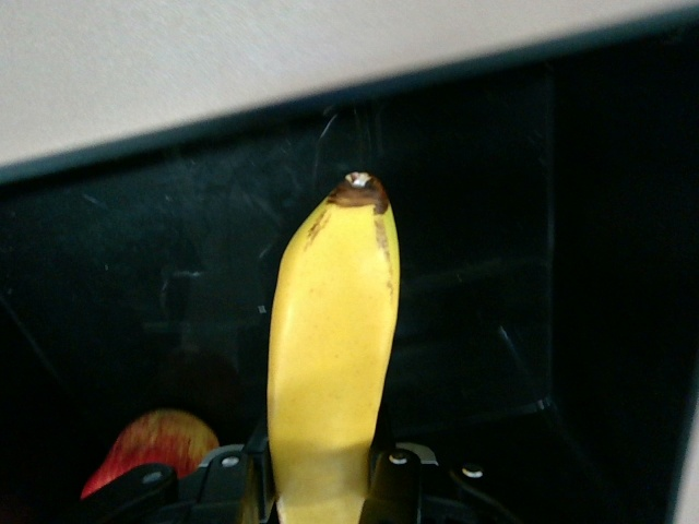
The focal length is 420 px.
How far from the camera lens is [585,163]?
0.196 m

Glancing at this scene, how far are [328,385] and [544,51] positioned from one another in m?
0.170

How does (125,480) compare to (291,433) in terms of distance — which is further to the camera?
(291,433)

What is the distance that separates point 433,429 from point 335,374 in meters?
0.187

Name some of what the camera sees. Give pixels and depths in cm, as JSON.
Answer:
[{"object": "yellow banana", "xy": [332, 340], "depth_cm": 12.5}, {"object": "box wall", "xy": [493, 218], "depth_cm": 22.3}]

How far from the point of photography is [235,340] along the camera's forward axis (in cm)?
25.0

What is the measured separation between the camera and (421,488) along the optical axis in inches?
4.22

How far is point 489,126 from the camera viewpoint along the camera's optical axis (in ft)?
0.660

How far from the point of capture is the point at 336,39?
182 millimetres

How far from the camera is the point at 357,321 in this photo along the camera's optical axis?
0.124 m

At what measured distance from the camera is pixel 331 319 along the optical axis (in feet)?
0.407

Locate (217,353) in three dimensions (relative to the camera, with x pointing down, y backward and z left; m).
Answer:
(0.052, -0.254, 0.081)

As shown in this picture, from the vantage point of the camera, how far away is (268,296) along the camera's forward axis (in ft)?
0.781

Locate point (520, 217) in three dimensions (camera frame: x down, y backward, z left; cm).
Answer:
(-2.6, -22.3, -8.8)

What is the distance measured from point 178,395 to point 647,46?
296 mm

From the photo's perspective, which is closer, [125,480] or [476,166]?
[125,480]

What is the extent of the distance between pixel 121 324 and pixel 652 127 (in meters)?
0.274

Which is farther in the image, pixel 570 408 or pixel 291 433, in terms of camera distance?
pixel 570 408
